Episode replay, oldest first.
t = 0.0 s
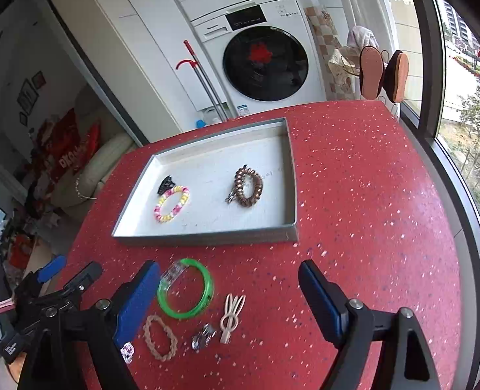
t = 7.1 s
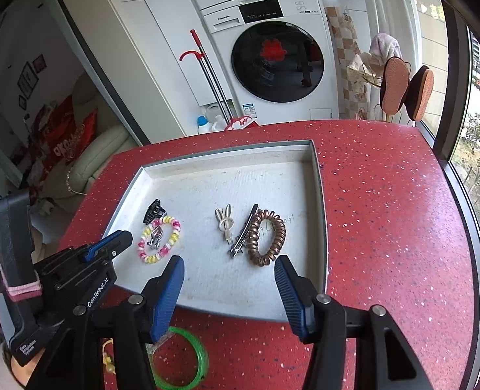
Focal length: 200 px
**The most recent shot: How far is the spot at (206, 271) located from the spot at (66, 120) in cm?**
238.0 cm

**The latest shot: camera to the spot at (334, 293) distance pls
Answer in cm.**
15.5 cm

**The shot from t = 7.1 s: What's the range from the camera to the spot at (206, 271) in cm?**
20.3 cm

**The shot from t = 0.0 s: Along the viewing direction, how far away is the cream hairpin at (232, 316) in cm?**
17.8 cm

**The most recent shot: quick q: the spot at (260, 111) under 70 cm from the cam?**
No

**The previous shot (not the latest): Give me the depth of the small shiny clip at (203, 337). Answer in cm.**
16.9 cm

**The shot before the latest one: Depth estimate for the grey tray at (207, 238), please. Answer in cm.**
22.7 cm

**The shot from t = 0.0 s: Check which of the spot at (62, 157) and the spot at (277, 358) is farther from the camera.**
The spot at (62, 157)

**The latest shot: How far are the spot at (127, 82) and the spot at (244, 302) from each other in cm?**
110.3 cm

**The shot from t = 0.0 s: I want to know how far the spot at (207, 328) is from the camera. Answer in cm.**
17.5 cm

